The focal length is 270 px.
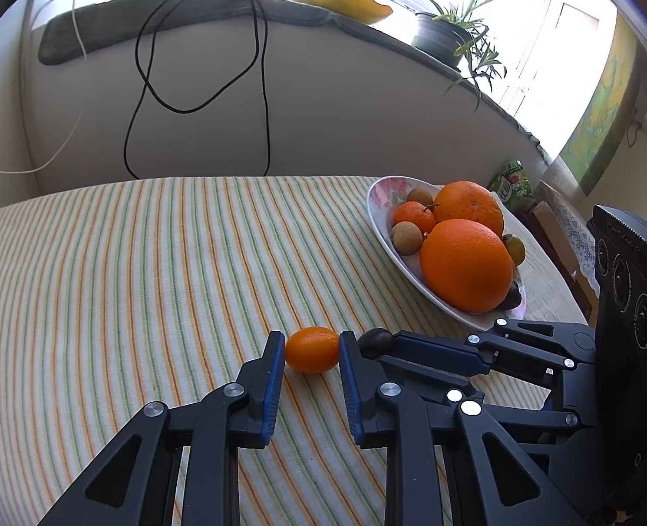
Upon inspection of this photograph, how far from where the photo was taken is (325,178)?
26.3 centimetres

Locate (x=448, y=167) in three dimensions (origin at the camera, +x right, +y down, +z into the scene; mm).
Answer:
(331, -252, 620)

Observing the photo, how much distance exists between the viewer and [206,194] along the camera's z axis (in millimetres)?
197

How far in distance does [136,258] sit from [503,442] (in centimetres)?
19.7

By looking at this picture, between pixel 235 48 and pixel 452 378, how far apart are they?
1.339 feet

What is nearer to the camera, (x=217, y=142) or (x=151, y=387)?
(x=151, y=387)

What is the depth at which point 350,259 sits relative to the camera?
19.8 centimetres

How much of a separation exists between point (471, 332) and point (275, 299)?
6.06 inches

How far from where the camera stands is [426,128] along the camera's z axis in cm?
49.7

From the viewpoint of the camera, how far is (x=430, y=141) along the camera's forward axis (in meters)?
0.529

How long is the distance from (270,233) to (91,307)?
5.21 inches

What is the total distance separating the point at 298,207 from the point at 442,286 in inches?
5.10

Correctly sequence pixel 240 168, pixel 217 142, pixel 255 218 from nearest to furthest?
pixel 255 218
pixel 217 142
pixel 240 168

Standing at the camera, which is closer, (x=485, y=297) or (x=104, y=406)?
(x=104, y=406)

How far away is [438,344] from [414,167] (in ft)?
1.791

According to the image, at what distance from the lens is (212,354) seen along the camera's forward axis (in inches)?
4.78

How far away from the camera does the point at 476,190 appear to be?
210 millimetres

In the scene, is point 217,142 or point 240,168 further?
point 240,168

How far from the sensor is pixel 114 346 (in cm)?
10.2

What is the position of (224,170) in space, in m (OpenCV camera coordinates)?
(-0.163, -0.154, 0.404)

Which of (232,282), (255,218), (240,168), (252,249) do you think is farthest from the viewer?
(240,168)

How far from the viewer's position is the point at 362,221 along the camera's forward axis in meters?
0.235

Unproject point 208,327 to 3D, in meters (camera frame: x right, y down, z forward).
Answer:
(-0.061, 0.034, 0.130)
